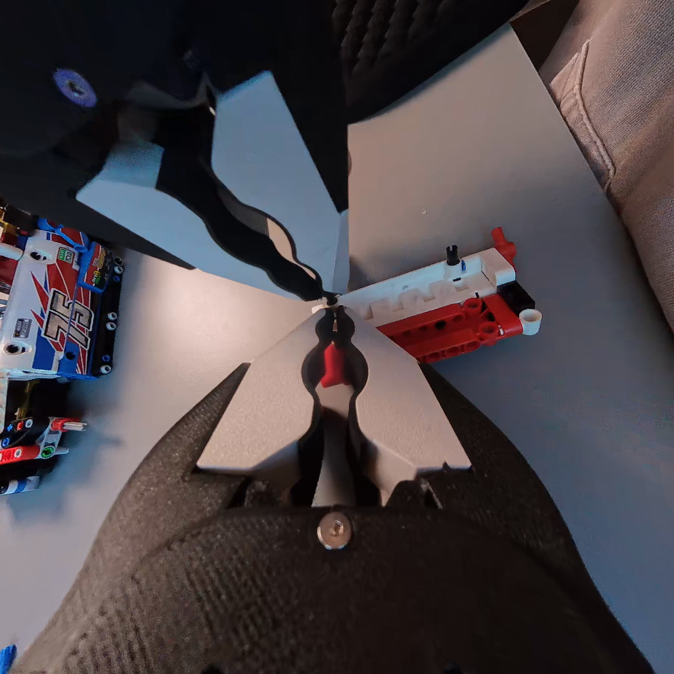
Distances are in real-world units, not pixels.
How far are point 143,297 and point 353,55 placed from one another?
22.4 centimetres

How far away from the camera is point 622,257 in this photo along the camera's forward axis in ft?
0.42

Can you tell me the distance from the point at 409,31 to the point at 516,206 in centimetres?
14.2

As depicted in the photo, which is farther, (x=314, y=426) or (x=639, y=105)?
(x=639, y=105)

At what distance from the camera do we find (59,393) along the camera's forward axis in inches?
7.57

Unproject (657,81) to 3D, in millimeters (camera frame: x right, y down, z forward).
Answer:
(124, -99, 109)

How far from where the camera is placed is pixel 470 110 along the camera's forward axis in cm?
17.7

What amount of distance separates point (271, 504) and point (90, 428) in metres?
0.20

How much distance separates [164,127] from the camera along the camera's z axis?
8.3 centimetres

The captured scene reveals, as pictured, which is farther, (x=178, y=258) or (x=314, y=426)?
(x=178, y=258)

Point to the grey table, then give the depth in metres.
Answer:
(474, 164), 0.165 metres

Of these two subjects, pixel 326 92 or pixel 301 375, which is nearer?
pixel 326 92

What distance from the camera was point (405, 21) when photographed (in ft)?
0.61

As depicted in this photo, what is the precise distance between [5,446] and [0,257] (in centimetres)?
11.6

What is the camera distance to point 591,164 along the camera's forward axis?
14.7 centimetres

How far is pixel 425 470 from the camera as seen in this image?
6.4 centimetres

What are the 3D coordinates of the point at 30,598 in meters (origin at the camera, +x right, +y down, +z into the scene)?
(-0.174, 0.148, 0.160)

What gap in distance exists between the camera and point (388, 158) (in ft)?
0.60
